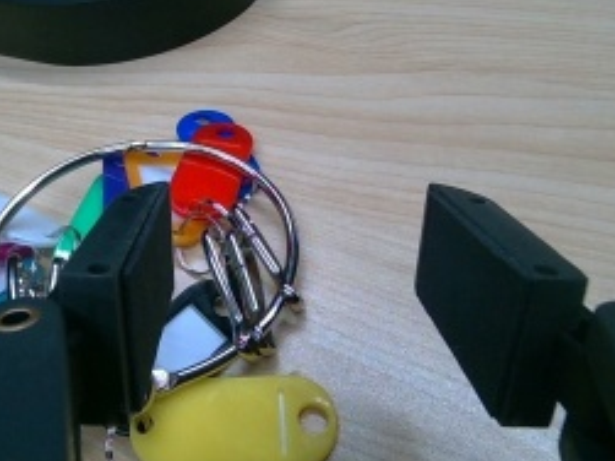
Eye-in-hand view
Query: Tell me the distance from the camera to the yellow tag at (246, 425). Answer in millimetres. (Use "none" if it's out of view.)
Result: 123 mm
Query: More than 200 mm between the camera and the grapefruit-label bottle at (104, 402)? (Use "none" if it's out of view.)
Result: none
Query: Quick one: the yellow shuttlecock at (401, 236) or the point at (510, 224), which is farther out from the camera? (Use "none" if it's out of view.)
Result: none
